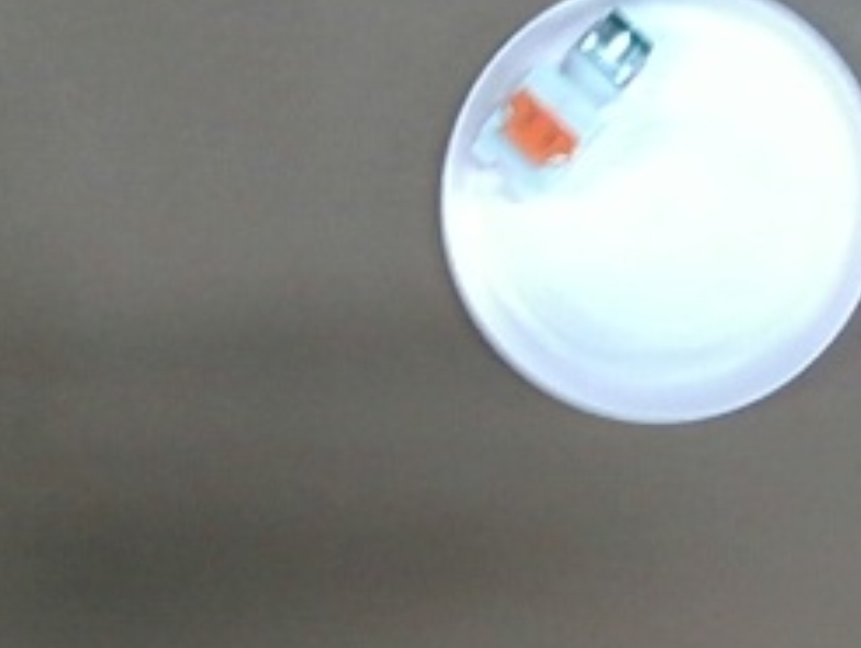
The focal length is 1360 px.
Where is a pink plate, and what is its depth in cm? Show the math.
Pixel: (705, 264)
Endpoints: (503, 359), (822, 40)
Span in the image = sqrt((822 - 503)^2 + (359 - 40)^2) = 451 px
Actual span: about 18.8 cm
Distance from the camera = focal length * actual span / span in the image = 1360 * 18.8 / 451 = 56.7 cm
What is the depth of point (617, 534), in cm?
61.1
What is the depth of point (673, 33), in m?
0.56
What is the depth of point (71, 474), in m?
0.61
